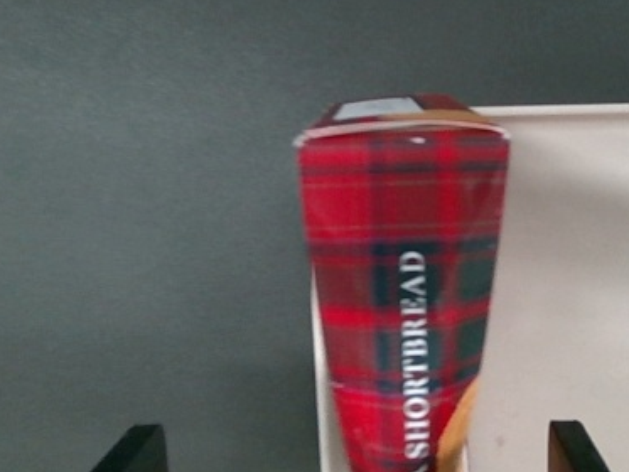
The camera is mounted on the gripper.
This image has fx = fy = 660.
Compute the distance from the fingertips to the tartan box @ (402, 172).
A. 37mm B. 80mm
B

